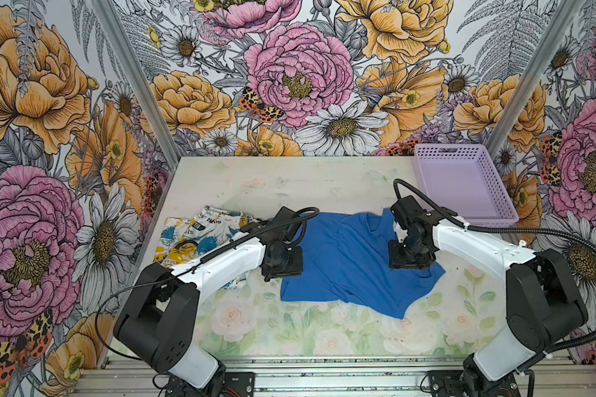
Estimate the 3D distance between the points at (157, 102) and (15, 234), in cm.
60.0
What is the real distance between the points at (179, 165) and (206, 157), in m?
0.100
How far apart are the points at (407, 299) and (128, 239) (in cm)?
83.1
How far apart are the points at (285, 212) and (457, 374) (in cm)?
55.8
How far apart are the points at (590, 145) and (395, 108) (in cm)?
53.7
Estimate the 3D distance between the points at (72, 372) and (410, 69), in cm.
118.7
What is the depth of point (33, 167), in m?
0.650
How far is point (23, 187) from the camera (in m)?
0.626
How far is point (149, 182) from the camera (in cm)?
109.6
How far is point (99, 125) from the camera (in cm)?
84.4
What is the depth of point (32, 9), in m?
0.644
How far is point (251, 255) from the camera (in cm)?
59.5
